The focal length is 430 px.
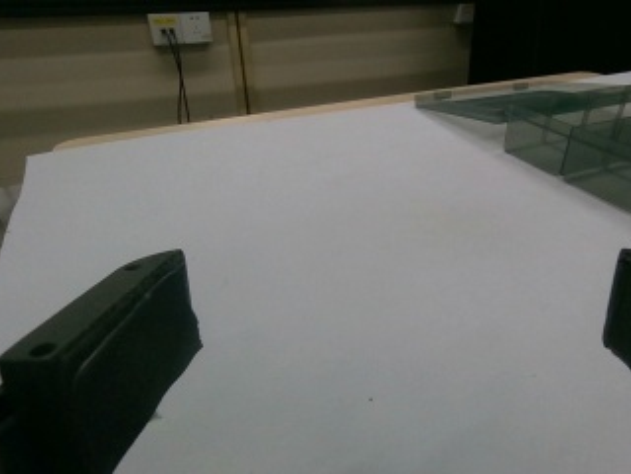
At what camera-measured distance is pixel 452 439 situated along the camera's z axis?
0.144 meters

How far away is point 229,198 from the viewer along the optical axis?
29.6 centimetres

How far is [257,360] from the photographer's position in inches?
7.05

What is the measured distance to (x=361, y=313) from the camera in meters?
0.198

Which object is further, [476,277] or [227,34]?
[227,34]

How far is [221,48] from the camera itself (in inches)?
54.90

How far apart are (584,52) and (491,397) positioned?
4.296 ft

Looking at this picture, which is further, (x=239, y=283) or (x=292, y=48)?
(x=292, y=48)

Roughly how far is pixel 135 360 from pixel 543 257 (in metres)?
0.218

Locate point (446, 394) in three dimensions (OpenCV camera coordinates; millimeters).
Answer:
(50, 60, 160)

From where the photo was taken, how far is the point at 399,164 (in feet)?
1.090

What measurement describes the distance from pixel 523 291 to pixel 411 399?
89mm

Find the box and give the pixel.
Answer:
[628,139]

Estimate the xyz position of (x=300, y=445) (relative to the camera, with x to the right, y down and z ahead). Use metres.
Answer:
(-0.005, 0.071, 0.147)

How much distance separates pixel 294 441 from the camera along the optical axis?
148mm

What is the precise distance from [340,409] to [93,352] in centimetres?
11.1

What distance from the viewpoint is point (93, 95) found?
52.69 inches

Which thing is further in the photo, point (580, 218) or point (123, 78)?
point (123, 78)
